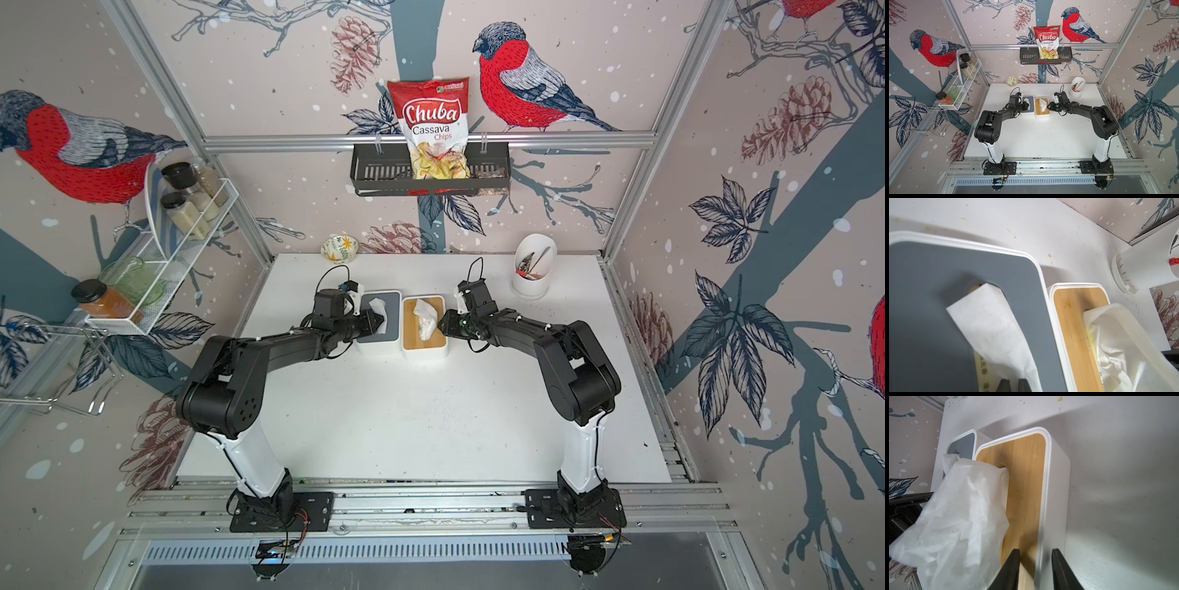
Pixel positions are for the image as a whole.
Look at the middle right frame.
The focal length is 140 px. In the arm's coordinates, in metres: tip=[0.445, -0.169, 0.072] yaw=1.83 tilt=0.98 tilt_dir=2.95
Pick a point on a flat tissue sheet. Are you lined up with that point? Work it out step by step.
Flat tissue sheet: pixel (990, 331)
Spot straight below the gripper: (1015, 384)
Gap right in the image ≈ -0.021 m
Gap up in the image ≈ 0.030 m
Image right, in the arm's axes = (cos(yaw), sin(yaw)) = (cos(1.83), sin(1.83)) = (-0.256, 0.967)
Image up, in the arm's axes = (-sin(yaw), cos(yaw)) = (-0.967, -0.256)
Move = gap right · image right + gap up · image up = -0.021 · (-0.256, 0.967) + 0.030 · (-0.967, -0.256) = (-0.024, -0.028) m
New position = tip + move = (0.445, -0.169) + (-0.024, -0.028) = (0.421, -0.197) m
Distance to move = √((-0.024)² + (-0.028)²) = 0.037 m
Lined up (within 0.02 m)? 0.037 ≥ 0.02, so no
